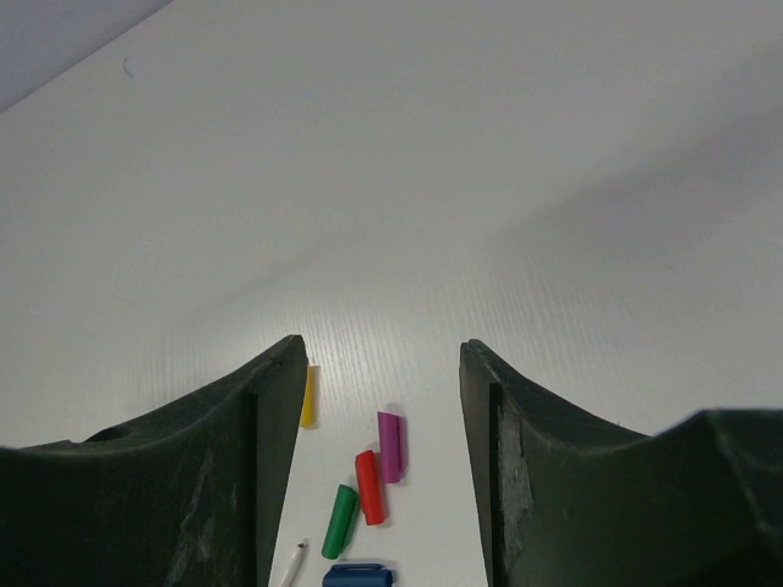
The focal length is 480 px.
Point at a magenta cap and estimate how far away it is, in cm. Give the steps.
Location: (389, 422)
Edge pixels: (390, 414), (394, 482)
Size in the image = sqrt((394 - 390)^2 + (482 - 414)^2) = 68 px
True size ≈ 4.0 cm
Distance from the camera = focal length * true size / size in the image = 480 * 4.0 / 68 = 28.2 cm
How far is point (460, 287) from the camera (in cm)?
30.7
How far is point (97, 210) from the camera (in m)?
0.47
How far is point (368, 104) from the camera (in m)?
0.37
